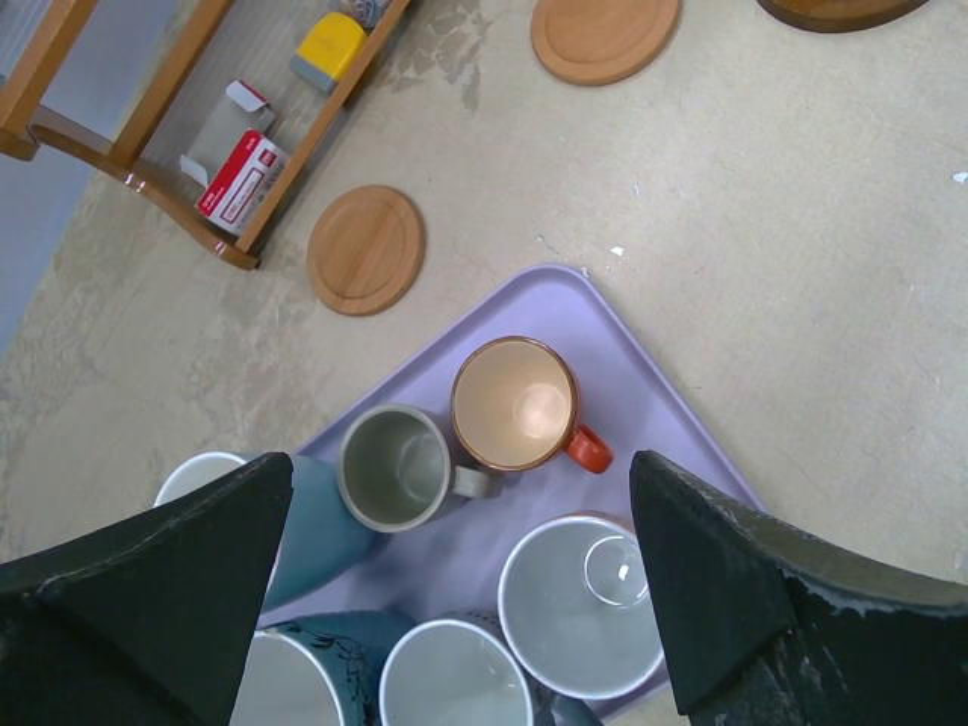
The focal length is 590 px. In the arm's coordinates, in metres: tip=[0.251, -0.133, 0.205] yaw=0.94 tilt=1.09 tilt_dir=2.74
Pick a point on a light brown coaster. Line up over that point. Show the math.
Light brown coaster: at (365, 257)
Where the gripper would land: (592, 478)
Gap right in the picture ≈ -0.155 m
Gap up in the picture ≈ 0.147 m
Picture right, in the arm's axes = (cos(yaw), sin(yaw)) = (cos(0.94), sin(0.94)) = (0.590, 0.808)
Picture up, in the arm's axes = (-sin(yaw), cos(yaw)) = (-0.808, 0.590)
Move = gap right × picture right + gap up × picture up = -0.155 × (0.590, 0.808) + 0.147 × (-0.808, 0.590) = (-0.210, -0.039) m
Goal = tip + move = (0.251, -0.133) + (-0.210, -0.039) = (0.041, -0.172) m
Length of the move = √((-0.210)² + (-0.039)²) = 0.214 m
Already lined up (within 0.02 m)? 0.214 ≥ 0.02, so no
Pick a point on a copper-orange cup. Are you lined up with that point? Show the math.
Copper-orange cup: at (516, 400)
Where the gripper would land: (592, 478)
Gap right in the picture ≈ -0.046 m
Gap up in the picture ≈ 0.043 m
Picture right, in the arm's axes = (cos(yaw), sin(yaw)) = (cos(0.94), sin(0.94)) = (0.590, 0.808)
Picture up, in the arm's axes = (-sin(yaw), cos(yaw)) = (-0.808, 0.590)
Move = gap right × picture right + gap up × picture up = -0.046 × (0.590, 0.808) + 0.043 × (-0.808, 0.590) = (-0.062, -0.012) m
Goal = tip + move = (0.251, -0.133) + (-0.062, -0.012) = (0.189, -0.145) m
Length of the move = √((-0.062)² + (-0.012)²) = 0.063 m
Lined up (within 0.02 m)? 0.063 ≥ 0.02, so no
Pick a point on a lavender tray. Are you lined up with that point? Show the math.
Lavender tray: at (431, 570)
Where the gripper would land: (592, 478)
Gap right in the picture ≈ -0.107 m
Gap up in the picture ≈ -0.051 m
Picture right, in the arm's axes = (cos(yaw), sin(yaw)) = (cos(0.94), sin(0.94)) = (0.590, 0.808)
Picture up, in the arm's axes = (-sin(yaw), cos(yaw)) = (-0.808, 0.590)
Move = gap right × picture right + gap up × picture up = -0.107 × (0.590, 0.808) + (-0.051) × (-0.808, 0.590) = (-0.022, -0.117) m
Goal = tip + move = (0.251, -0.133) + (-0.022, -0.117) = (0.229, -0.250) m
Length of the move = √((-0.022)² + (-0.117)²) = 0.119 m
Lined up (within 0.02 m)? 0.119 ≥ 0.02, so no
